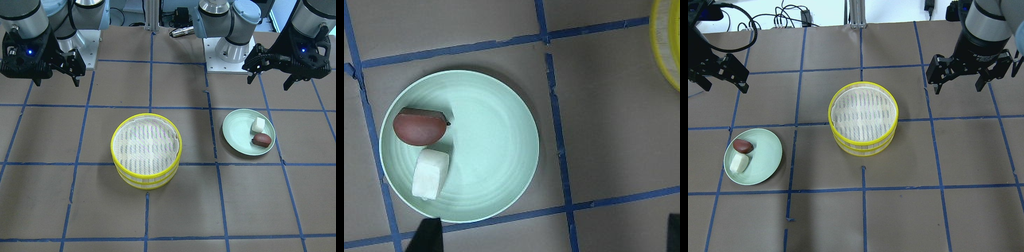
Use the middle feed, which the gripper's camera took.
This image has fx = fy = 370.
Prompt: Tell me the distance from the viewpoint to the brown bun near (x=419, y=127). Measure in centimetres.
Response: 45.0cm.

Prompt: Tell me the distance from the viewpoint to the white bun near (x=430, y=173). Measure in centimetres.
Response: 45.1cm.

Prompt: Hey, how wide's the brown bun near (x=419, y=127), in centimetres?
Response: 6.3cm.

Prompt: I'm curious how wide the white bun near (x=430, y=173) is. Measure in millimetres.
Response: 38mm.

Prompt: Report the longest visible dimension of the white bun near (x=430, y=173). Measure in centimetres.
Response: 6.3cm.

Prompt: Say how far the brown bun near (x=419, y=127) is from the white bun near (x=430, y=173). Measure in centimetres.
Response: 5.8cm.

